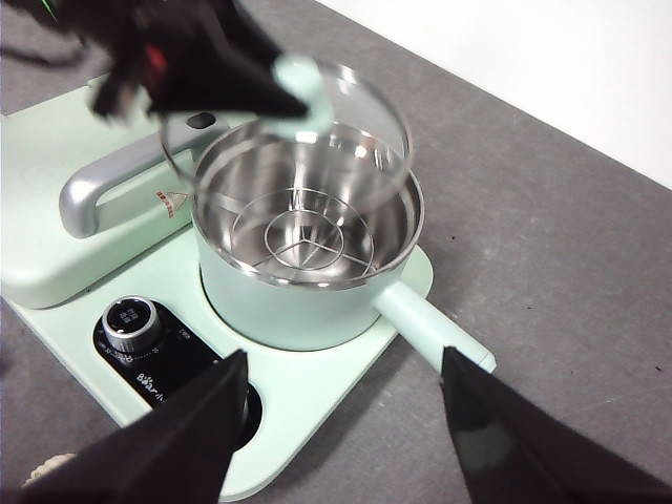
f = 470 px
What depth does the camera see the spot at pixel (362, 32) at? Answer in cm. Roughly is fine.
76 cm from the camera.
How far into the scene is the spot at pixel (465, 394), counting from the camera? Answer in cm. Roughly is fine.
About 10 cm.
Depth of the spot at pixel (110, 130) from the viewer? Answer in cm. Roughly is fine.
The spot at pixel (110, 130) sits about 40 cm away.
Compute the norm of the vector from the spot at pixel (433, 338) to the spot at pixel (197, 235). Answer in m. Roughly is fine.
~0.16 m
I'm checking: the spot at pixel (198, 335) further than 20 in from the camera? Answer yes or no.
no
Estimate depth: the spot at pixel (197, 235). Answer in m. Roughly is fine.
Roughly 0.30 m from the viewpoint.
